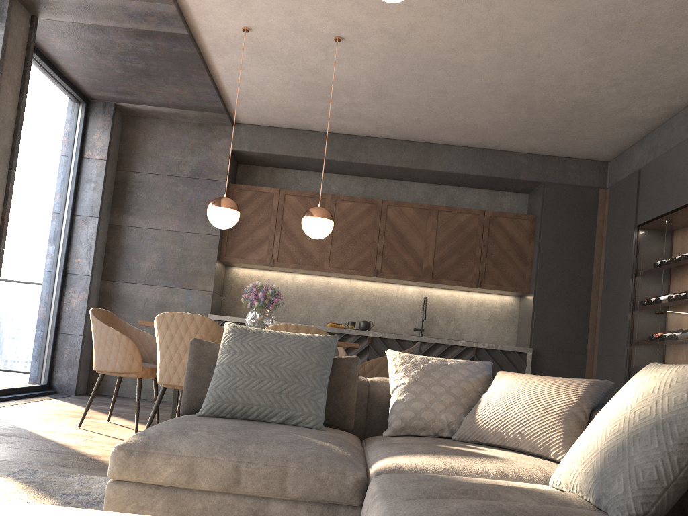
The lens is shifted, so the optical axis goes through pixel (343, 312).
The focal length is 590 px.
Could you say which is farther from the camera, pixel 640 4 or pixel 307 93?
pixel 307 93

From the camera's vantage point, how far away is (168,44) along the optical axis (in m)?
4.76

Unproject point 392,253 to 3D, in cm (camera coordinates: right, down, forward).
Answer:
(53, -64, 647)

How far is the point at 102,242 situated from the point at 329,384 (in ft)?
14.7

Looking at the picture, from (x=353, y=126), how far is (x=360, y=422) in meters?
4.22

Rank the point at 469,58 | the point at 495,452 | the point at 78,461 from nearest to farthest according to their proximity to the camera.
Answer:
the point at 495,452 < the point at 78,461 < the point at 469,58

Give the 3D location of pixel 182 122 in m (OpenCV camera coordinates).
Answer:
(-1.75, -2.05, 6.42)

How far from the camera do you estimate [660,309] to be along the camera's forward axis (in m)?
5.09

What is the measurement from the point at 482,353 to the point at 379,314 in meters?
1.25

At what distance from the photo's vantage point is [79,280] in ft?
19.6

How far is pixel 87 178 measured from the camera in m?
6.04

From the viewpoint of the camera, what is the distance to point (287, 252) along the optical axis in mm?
6469

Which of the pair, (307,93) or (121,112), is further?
(121,112)

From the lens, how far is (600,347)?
6099 millimetres

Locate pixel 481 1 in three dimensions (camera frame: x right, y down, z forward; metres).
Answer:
(0.89, -2.02, 3.85)

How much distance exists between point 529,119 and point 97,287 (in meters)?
4.65

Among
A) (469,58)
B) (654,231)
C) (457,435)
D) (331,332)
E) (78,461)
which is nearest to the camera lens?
(457,435)

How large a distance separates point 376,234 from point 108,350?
332 centimetres

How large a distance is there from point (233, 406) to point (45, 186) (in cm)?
416

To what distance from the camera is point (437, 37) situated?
171 inches

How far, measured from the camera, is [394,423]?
2510mm

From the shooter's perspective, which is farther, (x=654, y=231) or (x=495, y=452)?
(x=654, y=231)

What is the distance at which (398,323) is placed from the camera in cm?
677
